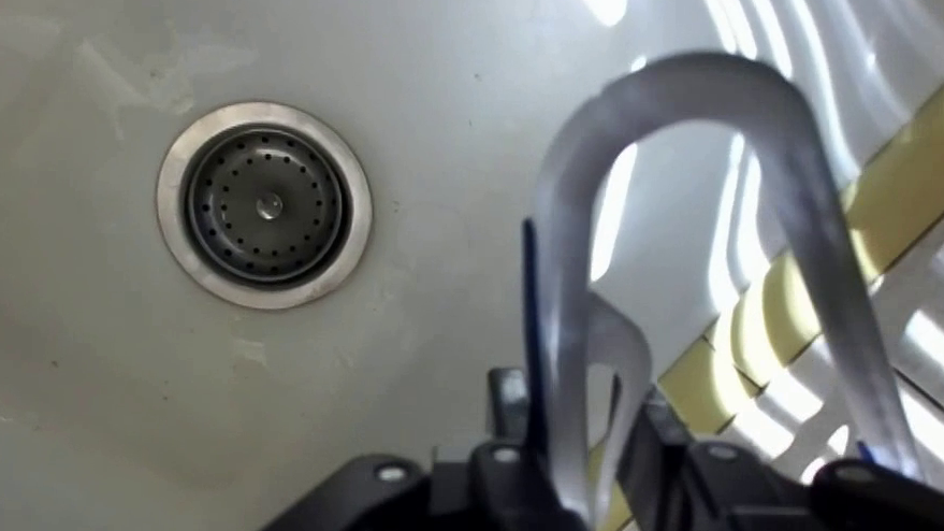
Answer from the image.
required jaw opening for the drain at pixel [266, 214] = 10.9 centimeters.
